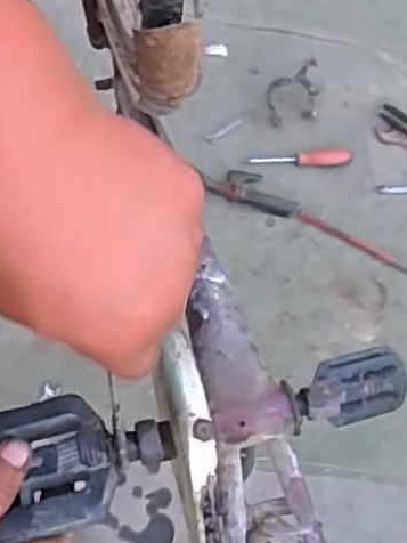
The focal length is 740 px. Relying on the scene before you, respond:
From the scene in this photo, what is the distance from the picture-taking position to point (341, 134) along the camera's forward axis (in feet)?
4.474

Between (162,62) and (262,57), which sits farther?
(262,57)

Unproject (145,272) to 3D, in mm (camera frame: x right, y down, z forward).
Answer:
(-22, 0, 279)

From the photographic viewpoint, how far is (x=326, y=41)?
145.3 cm

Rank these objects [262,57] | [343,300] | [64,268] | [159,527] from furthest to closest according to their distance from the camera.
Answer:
[262,57] > [343,300] > [159,527] > [64,268]

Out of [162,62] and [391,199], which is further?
[391,199]

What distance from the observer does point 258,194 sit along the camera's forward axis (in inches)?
52.11

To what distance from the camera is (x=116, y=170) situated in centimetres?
27.3

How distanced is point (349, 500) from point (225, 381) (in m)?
0.640

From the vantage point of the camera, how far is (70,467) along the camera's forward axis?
38.2cm

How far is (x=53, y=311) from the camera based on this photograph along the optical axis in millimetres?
274

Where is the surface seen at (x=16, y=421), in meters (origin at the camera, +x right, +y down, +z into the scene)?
(-0.100, 0.081, 0.400)

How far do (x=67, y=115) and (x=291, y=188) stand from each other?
1094mm

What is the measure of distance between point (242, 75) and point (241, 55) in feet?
0.154

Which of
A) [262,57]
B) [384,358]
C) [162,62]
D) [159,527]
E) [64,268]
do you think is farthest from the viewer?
[262,57]

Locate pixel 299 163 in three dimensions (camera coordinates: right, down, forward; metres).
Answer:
(0.175, -0.196, 1.356)

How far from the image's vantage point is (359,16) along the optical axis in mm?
1490

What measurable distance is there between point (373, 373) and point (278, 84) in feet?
2.614

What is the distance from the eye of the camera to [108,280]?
0.272 m

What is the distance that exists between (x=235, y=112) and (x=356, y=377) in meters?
0.785

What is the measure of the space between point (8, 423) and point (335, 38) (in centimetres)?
124.2

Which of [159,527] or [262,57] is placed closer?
[159,527]

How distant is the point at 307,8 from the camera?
1.495 metres
